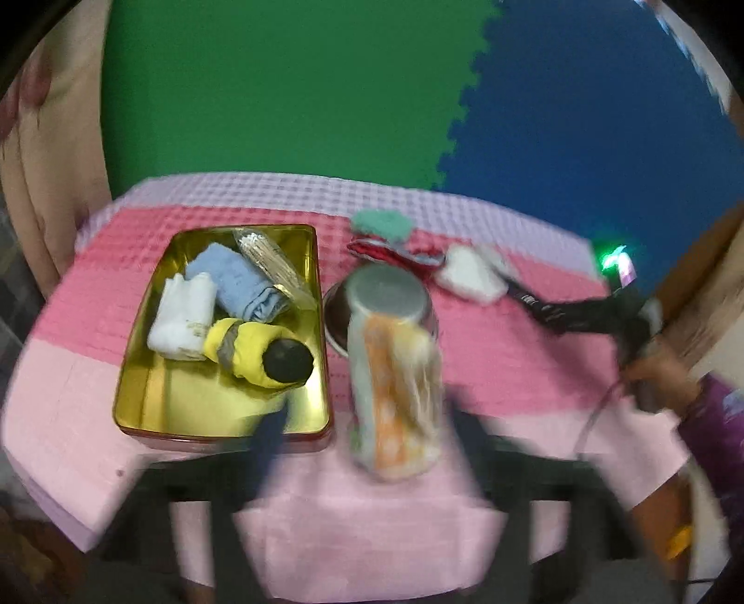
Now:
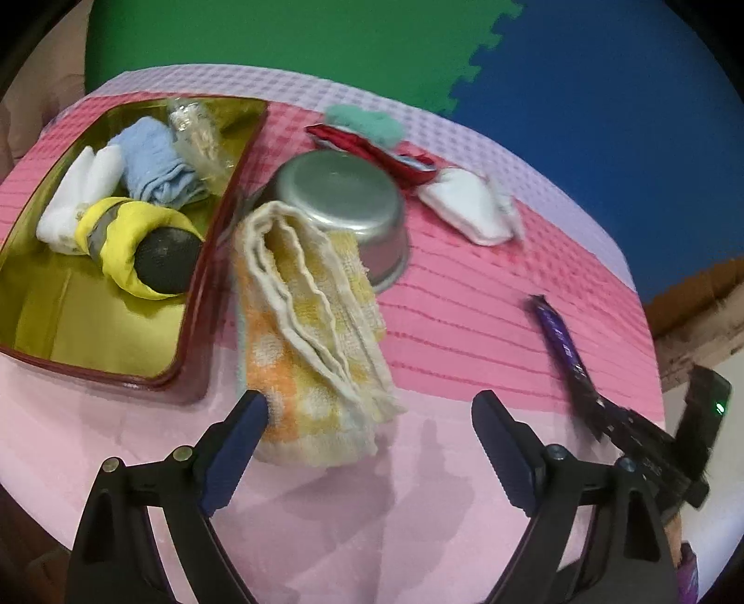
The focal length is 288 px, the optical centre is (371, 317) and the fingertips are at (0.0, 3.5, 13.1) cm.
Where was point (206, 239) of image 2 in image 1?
[314, 344]
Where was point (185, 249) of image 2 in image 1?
[296, 352]
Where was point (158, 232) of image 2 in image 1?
[274, 343]
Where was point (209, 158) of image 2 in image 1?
[293, 285]
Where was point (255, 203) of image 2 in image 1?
[328, 310]
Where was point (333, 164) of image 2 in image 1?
[378, 276]
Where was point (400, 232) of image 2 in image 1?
[430, 314]
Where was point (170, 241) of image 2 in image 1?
[284, 348]
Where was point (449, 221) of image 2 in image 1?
[460, 295]
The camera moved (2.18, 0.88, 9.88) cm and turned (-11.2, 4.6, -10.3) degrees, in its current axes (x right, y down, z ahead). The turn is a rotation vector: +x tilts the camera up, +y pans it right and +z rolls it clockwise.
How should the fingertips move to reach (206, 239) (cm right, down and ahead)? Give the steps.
Match in image 1: (314, 344)
Lens distortion: too large to triangulate
Depth by eye ~ 11.7 cm
Right of the camera ~ -7.8 cm
Down from the camera ~ -3.7 cm
Offset = (right, down, depth) - fingertips = (-7.8, -3.7, 11.7) - (0.0, 3.5, 13.1) = (-7.8, -7.2, -1.4) cm
Between the fingers? no
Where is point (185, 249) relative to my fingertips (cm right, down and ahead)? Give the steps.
Match in image 1: (296, 352)
Lens distortion: too large to triangulate
Depth by eye ~ 13.1 cm
Right of the camera ~ -10.2 cm
Down from the camera ~ -3.7 cm
Offset = (right, down, depth) - fingertips = (-10.2, -3.7, 13.1) - (0.0, 3.5, 13.1) = (-10.2, -7.2, 0.0) cm
Between the fingers? no
